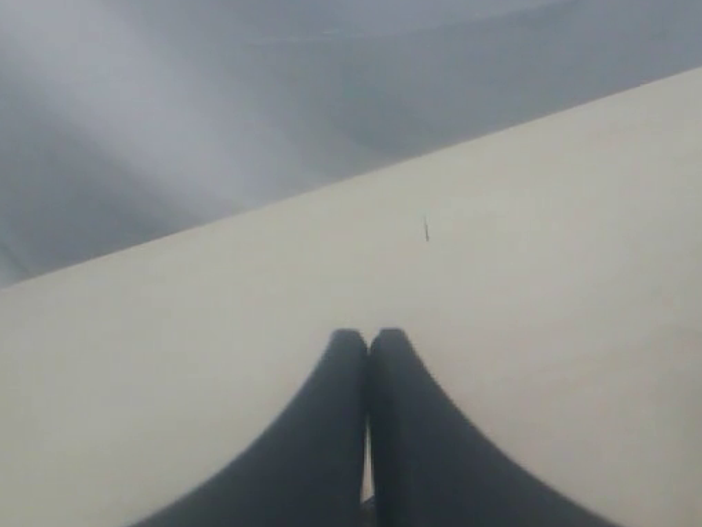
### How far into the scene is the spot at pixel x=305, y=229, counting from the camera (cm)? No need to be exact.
52 cm.

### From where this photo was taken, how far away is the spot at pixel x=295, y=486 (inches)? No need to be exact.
3 in.

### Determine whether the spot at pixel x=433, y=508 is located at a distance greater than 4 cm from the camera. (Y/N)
Y.

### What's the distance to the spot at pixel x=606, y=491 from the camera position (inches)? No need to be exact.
14 in.

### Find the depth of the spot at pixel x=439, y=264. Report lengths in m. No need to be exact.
0.47 m.

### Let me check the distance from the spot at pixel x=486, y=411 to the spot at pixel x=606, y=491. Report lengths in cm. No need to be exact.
7 cm.

